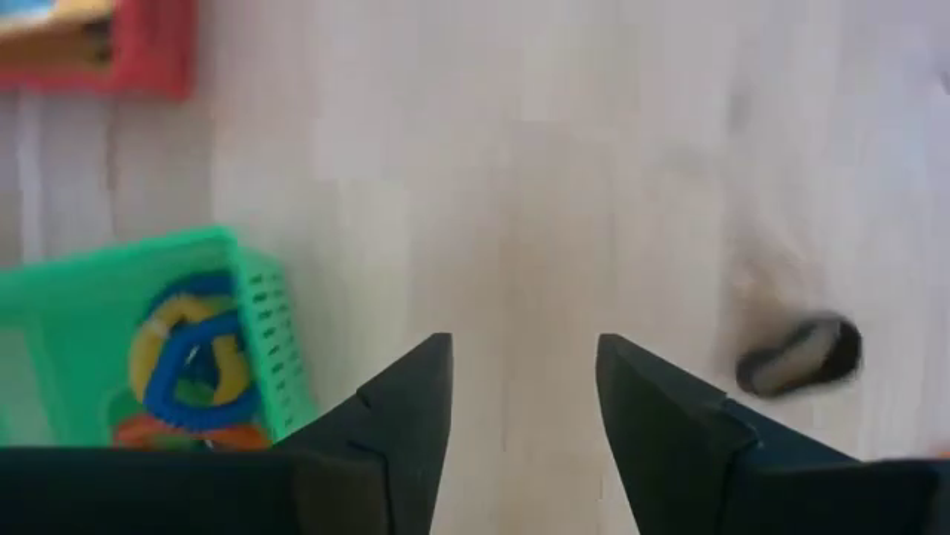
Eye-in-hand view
The red basket at [153, 23] doesn't move. Which direction in the frame, up or down, does the green basket at [74, 299] have to travel to reach it? Answer: up
Which lateral side of the fingertips, as seen in the photo, is the green basket at [74, 299] on? Answer: left
Would translating the red basket at [153, 23] in the image's +x direction increase its horizontal distance from the gripper? True or false? Answer: false
